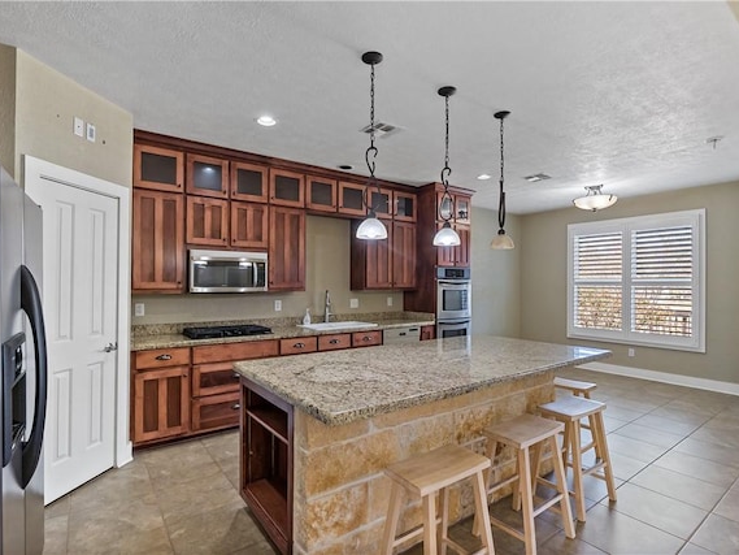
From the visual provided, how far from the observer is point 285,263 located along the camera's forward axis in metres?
4.23

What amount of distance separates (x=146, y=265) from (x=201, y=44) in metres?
1.97

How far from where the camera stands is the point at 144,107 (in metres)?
2.86

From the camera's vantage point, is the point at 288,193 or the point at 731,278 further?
the point at 731,278

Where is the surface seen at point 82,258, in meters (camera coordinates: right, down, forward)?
(-1.90, -0.13, 2.68)

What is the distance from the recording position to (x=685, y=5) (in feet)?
5.92

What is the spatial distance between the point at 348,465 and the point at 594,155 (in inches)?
143

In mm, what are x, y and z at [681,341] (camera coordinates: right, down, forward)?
(4133, 843, 5399)

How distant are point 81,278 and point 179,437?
5.05 feet

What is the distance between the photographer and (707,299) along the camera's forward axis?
5184mm

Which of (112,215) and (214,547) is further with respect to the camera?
(112,215)

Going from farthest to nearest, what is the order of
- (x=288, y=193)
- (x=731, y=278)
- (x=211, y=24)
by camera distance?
(x=731, y=278) → (x=288, y=193) → (x=211, y=24)

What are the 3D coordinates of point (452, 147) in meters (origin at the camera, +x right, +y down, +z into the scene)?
(0.76, -1.18, 3.70)

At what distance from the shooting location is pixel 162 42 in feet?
6.81

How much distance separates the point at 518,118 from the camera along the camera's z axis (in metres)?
3.05

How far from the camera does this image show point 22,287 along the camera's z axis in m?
1.34

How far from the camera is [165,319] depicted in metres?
3.81

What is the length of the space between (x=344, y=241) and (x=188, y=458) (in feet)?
9.40

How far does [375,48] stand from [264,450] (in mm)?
2355

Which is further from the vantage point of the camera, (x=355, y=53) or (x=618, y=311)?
(x=618, y=311)

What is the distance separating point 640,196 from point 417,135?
417 cm

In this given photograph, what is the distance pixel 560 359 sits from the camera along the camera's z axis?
2.52m

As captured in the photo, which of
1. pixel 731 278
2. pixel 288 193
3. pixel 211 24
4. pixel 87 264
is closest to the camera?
pixel 211 24
